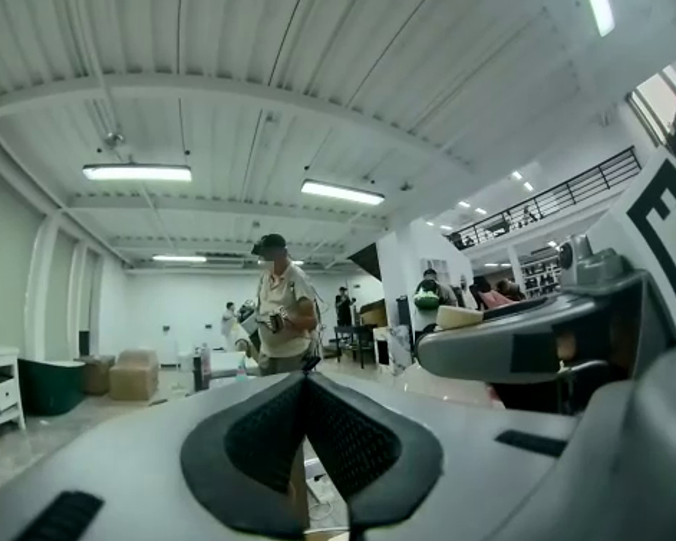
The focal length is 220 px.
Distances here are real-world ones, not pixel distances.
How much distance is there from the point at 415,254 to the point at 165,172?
12.619ft

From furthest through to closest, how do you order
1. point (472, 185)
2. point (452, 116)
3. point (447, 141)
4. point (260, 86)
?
point (472, 185), point (447, 141), point (452, 116), point (260, 86)

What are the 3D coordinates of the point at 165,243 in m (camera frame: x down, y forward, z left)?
(-0.547, 3.493, 3.435)

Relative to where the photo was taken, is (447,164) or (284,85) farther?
(447,164)

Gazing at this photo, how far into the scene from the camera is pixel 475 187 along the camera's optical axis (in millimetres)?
3337

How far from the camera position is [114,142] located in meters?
1.003

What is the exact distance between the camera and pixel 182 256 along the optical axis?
12.668 ft

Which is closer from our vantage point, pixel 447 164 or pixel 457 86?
pixel 457 86

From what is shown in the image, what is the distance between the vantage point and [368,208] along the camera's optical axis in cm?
377.1

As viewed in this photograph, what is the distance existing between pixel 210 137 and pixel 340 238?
3732mm

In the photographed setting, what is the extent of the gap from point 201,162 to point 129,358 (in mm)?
3065

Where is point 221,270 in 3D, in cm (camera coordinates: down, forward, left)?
(0.9, 460.5, 271.6)

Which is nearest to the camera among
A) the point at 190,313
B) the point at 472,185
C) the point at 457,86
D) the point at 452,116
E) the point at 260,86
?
the point at 260,86

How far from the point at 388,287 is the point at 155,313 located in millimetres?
5158

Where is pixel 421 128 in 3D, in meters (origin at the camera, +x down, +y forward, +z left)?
(-1.530, 2.086, -0.954)

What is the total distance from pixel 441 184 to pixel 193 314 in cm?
555.6

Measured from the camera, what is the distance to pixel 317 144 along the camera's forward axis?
212.8cm

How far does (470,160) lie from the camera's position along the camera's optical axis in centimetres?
270.2

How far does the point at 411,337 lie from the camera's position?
12.138 feet

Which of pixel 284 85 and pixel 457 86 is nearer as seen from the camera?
pixel 284 85

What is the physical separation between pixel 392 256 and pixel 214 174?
356.7cm

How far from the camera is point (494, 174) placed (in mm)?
2729

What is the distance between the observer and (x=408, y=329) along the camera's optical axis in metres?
3.712
